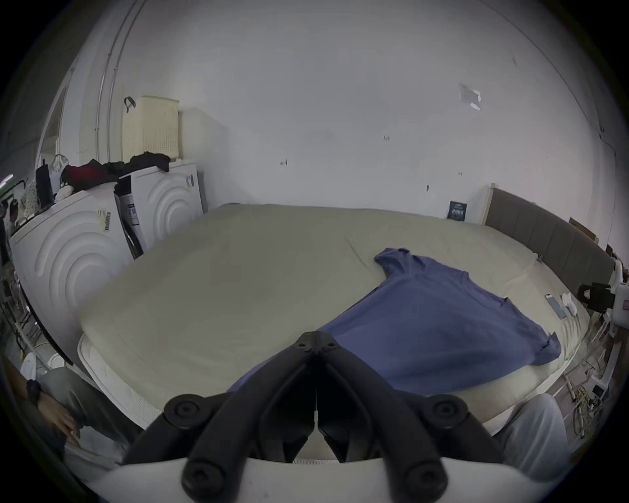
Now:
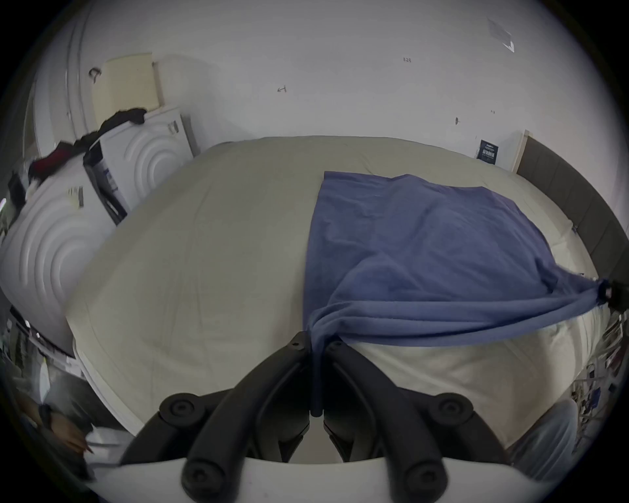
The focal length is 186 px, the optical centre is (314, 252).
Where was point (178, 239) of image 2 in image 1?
[206, 280]
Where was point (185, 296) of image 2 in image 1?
[217, 318]
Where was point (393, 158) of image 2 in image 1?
[369, 228]
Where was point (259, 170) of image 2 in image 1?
[266, 236]
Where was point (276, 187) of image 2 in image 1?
[279, 251]
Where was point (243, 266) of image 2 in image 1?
[260, 302]
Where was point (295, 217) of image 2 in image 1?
[294, 274]
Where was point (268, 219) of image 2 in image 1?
[275, 274]
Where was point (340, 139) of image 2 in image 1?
[329, 211]
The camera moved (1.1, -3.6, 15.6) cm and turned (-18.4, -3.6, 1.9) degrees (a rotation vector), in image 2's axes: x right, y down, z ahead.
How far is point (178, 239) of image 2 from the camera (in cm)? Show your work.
In image 1: (206, 280)
Lens distortion: too large to triangulate
Depth ≈ 31.2 cm
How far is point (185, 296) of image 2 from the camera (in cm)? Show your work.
In image 1: (217, 318)
Lens distortion: too large to triangulate
Depth ≈ 22.7 cm
